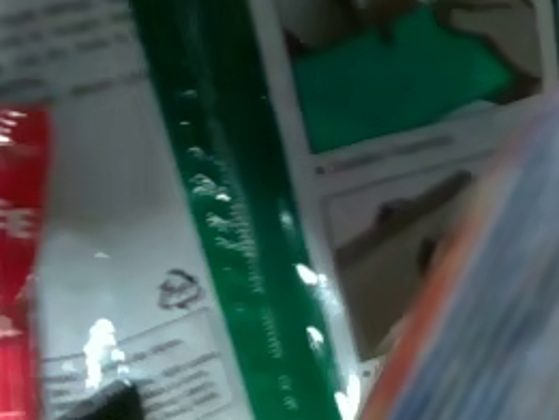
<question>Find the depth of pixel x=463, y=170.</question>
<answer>About 5.5 in</answer>
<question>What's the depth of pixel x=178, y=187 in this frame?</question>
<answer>About 5.2 in</answer>
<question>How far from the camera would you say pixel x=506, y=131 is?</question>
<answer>About 5.5 in</answer>
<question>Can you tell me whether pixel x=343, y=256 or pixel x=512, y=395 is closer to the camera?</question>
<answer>Pixel x=512, y=395</answer>
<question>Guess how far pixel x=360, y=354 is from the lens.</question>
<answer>About 5.8 in</answer>
